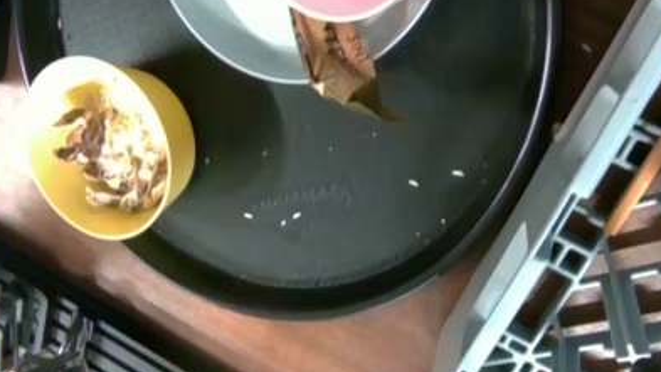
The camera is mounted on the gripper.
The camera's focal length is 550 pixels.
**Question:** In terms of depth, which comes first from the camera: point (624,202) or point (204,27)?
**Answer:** point (624,202)

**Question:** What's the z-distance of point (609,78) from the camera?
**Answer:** about 22.5 cm

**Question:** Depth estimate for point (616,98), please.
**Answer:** about 20.7 cm

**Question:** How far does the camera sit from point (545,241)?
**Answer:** about 21.7 cm

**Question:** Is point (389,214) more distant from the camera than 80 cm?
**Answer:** no

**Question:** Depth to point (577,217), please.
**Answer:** about 29.4 cm

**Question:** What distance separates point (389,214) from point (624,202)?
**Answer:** about 13.5 cm

